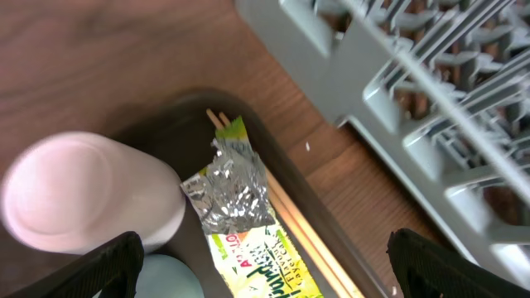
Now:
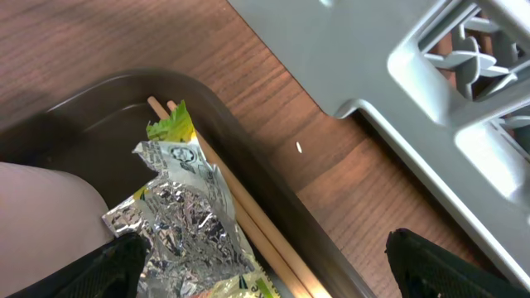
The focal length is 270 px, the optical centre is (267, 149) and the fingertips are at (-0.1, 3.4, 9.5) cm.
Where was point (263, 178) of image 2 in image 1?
[282, 166]
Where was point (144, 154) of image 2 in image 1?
[218, 145]
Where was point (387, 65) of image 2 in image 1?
[363, 96]
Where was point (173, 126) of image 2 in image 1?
[234, 131]
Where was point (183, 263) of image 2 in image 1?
[230, 217]
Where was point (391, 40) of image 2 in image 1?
[364, 81]
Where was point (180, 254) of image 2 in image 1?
[228, 211]
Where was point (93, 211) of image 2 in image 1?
[173, 182]
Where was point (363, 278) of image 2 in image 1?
[349, 237]
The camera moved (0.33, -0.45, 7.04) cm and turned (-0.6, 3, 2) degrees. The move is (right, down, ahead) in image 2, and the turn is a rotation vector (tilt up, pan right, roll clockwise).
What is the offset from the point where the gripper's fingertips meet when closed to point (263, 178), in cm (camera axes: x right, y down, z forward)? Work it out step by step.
Match in image 1: (282, 166)
Lens distortion: small
Without the rotation = (282, 166) rotated by (0.6, -3, -2) degrees = (268, 163)
Disparity in y = 163 - 178 = -15 px
Pixels from centre = 163 - 149 = 14 px
Depth = (focal length * move down - pixels from centre * move ahead) / disparity = (270 * (-0.45) - 14 * 7.04) / (-15) = (-121.5 - 98.56) / (-15) = -220.06 / (-15) = 14.7 cm
Right of the camera = (x - centre x) * depth / focal length = (263 - 267) * 14.7 / 270 = -0.2 cm
Down from the camera = (y - centre y) * depth / focal length = (178 - 149) * 14.7 / 270 = 1.6 cm
From the fingertips = (right, down, depth) - fingertips = (-0.2, 1.6, 14.7) - (-0.1, 3.4, 9.5) = (-0.1, -1.8, 5.2) cm
Between the fingers? no
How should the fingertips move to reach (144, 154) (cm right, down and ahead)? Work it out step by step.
Match in image 1: (218, 145)
Lens distortion: small
Without the rotation = (218, 145) rotated by (0.6, -3, -2) degrees = (203, 144)
Disparity in x = 203 - 144 = 59 px
Pixels from centre = 203 - 267 = -64 px
Depth = (focal length * move right - pixels from centre * move ahead) / disparity = (270 * 0.33 - (-64) * 7.04) / 59 = (89.1 - (-450.56)) / 59 = 539.66 / 59 = 9.1 cm
Right of the camera = (x - centre x) * depth / focal length = (144 - 267) * 9.1 / 270 = -4.1 cm
Down from the camera = (y - centre y) * depth / focal length = (154 - 149) * 9.1 / 270 = 0.2 cm
From the fingertips = (right, down, depth) - fingertips = (-4.1, 0.2, 9.1) - (-0.1, 3.4, 9.5) = (-4.0, -3.2, -0.4) cm
Between the fingers? no
